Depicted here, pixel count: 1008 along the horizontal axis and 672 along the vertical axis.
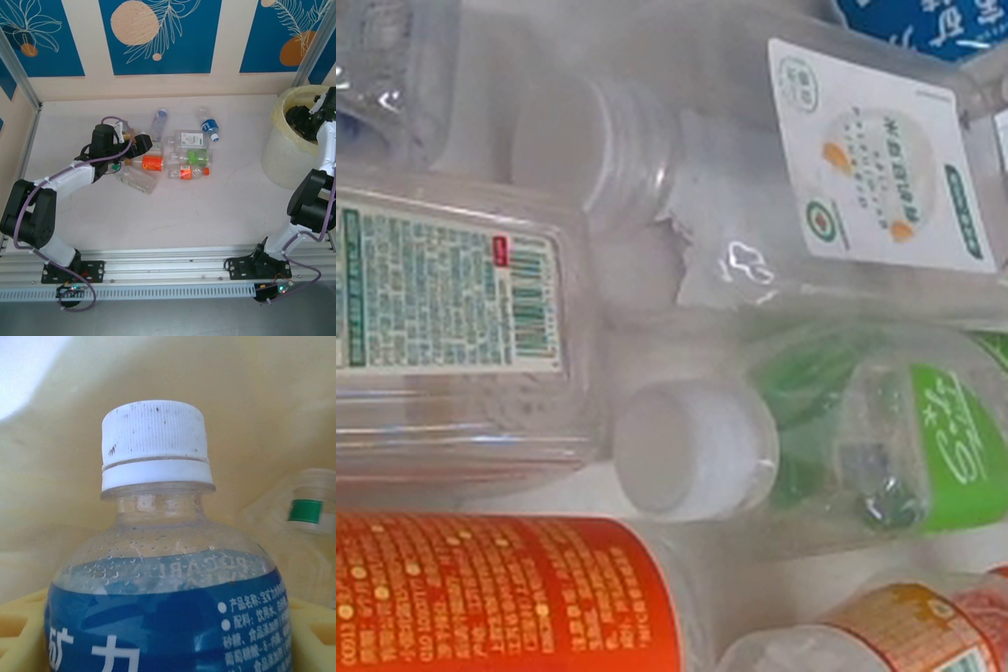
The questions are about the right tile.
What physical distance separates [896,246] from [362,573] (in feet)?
0.57

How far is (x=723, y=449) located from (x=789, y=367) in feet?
0.11

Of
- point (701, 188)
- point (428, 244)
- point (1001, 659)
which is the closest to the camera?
point (428, 244)

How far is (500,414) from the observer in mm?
193

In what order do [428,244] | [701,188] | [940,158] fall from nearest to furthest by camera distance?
[428,244]
[701,188]
[940,158]

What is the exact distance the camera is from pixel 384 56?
203mm

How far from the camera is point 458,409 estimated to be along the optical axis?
0.19m

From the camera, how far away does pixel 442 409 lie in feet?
0.61

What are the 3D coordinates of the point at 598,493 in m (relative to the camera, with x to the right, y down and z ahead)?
(-0.018, 0.038, 0.270)

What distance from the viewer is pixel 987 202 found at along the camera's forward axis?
1.086ft

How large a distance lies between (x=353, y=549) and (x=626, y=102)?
120 mm

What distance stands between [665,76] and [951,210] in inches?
4.23

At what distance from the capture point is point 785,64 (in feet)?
0.92

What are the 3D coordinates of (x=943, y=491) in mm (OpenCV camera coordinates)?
(68, 39, 275)

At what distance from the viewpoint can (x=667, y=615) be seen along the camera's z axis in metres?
0.20

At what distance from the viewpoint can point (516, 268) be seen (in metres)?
0.20

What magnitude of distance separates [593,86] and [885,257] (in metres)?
0.09

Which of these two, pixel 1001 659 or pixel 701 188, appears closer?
pixel 701 188

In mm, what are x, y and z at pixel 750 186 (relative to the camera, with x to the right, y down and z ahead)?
(19, -36, 259)

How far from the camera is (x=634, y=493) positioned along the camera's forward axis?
0.26 metres

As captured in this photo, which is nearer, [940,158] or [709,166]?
[709,166]
